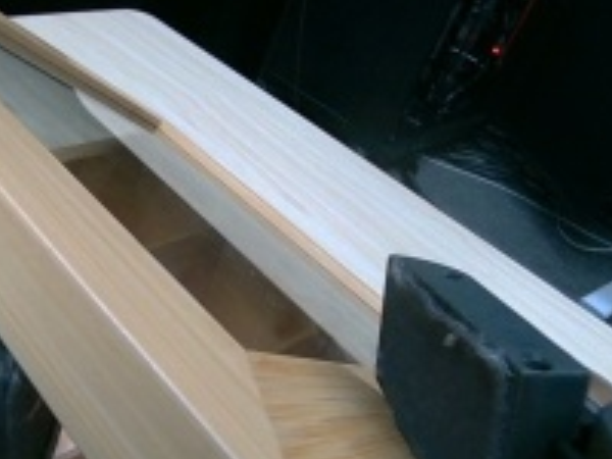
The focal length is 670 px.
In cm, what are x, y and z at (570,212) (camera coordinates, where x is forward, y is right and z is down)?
(207.6, 73.0, -4.3)

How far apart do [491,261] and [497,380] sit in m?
0.453

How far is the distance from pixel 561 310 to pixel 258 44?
140.4 cm

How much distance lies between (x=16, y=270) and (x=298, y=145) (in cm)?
49.5

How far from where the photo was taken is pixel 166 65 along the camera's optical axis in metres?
0.603

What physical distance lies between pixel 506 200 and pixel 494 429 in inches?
78.95

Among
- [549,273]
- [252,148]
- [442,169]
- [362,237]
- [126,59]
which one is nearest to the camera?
[362,237]

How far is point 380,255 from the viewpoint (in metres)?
0.470

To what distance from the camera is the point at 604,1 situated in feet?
6.389

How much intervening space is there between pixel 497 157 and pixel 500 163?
0.115ft

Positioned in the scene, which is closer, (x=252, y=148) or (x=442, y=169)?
(x=252, y=148)

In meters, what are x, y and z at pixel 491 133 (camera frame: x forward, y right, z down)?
(2.248, 0.557, -0.297)

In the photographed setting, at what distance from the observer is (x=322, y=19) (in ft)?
5.759

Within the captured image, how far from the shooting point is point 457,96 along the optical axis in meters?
2.073

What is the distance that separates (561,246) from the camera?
1899mm

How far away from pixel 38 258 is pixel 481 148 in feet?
7.456

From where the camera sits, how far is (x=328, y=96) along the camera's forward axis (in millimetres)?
1826

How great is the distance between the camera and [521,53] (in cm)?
214.0

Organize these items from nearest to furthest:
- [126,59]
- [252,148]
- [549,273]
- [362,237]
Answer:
1. [362,237]
2. [252,148]
3. [126,59]
4. [549,273]

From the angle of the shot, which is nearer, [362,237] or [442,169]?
[362,237]

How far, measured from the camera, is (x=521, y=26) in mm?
2119

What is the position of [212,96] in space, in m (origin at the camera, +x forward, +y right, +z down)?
(0.584, -0.083, -0.116)

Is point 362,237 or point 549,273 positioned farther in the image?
point 549,273
